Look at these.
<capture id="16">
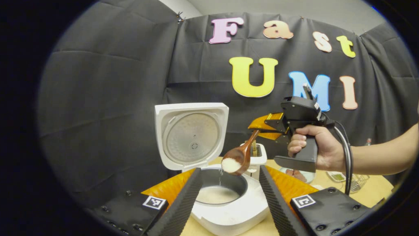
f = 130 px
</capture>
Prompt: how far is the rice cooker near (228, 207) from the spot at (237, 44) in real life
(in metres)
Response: 1.081 metres

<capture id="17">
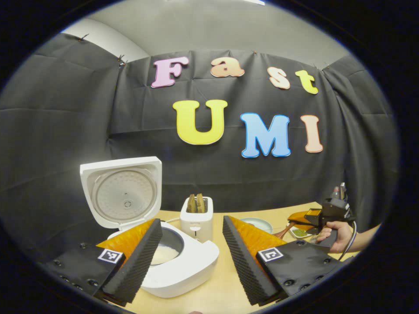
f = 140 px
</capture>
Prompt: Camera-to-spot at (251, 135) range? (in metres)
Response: 0.852 metres

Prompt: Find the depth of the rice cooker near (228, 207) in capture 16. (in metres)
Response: 0.272 metres

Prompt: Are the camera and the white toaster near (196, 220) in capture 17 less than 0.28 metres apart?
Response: No

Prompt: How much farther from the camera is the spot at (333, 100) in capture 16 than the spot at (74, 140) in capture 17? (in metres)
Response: 0.107 metres

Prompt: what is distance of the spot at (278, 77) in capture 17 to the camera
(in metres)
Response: 0.812 metres

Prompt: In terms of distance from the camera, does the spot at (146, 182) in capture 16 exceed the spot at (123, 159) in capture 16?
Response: Yes

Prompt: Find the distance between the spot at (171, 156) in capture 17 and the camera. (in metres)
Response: 0.858 metres

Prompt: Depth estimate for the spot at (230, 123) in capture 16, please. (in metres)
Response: 0.902 metres

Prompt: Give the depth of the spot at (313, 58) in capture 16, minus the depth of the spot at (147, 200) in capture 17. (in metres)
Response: 0.218 metres

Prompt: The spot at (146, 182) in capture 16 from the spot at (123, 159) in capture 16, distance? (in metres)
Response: 0.293 metres

